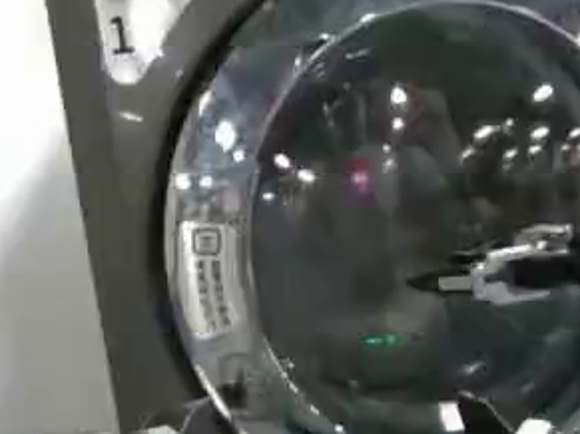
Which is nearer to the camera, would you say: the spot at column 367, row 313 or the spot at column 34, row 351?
spot at column 367, row 313
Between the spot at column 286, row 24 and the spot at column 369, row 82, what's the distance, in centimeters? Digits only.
10.3
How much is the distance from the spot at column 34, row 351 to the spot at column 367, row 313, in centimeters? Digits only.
93.2
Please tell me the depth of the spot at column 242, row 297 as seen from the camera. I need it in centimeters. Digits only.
58.2
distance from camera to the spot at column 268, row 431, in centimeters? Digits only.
57.9
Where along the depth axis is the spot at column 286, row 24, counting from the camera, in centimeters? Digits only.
58.8
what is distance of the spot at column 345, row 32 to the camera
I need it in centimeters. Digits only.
59.8
